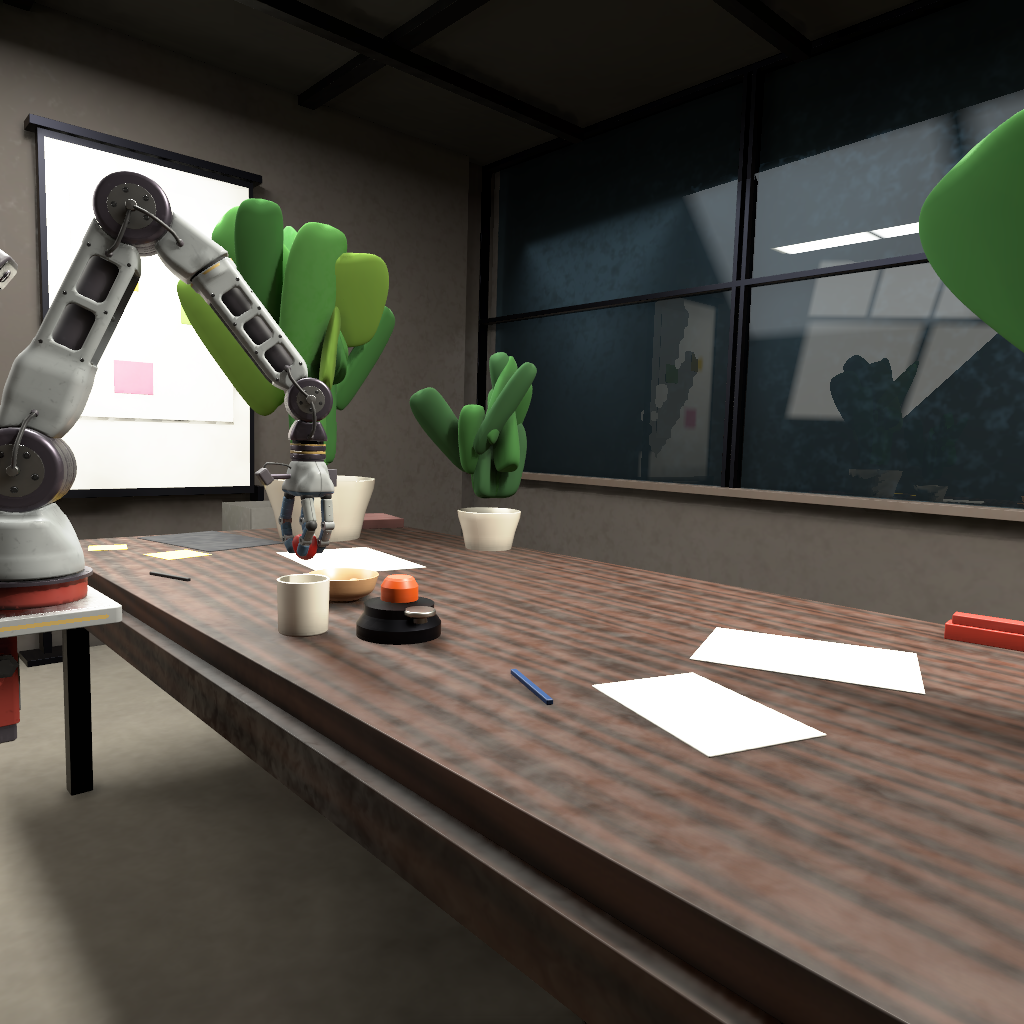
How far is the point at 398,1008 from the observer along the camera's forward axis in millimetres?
1452

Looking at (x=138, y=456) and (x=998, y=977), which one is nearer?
(x=998, y=977)

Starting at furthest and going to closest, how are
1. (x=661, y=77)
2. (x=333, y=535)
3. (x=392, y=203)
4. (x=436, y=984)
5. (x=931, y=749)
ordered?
(x=392, y=203)
(x=661, y=77)
(x=333, y=535)
(x=436, y=984)
(x=931, y=749)

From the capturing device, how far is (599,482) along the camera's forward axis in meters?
4.497

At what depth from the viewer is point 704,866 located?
629 mm

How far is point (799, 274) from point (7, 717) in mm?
3589

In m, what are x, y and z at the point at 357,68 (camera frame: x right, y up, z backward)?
(-0.784, 2.250, -3.812)

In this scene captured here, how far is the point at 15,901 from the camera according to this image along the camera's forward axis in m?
1.745

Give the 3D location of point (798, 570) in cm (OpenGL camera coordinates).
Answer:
(140.5, -28.7, -368.4)

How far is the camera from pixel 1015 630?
134.8 cm

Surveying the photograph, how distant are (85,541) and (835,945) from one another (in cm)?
236.6

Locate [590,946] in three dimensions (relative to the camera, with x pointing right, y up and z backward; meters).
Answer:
(0.064, -0.356, -0.616)

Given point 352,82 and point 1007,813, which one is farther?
point 352,82

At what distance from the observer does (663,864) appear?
24.80 inches

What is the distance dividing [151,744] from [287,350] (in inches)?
78.04

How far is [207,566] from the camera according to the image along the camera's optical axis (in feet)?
6.393

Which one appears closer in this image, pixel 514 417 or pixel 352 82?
pixel 514 417

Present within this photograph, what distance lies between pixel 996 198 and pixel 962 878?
91.4cm

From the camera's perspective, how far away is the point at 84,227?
3516 mm

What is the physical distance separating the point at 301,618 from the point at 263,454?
3235 millimetres

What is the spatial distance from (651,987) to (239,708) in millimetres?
764

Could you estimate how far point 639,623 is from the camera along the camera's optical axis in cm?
146.8

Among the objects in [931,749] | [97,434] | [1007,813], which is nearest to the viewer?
[1007,813]
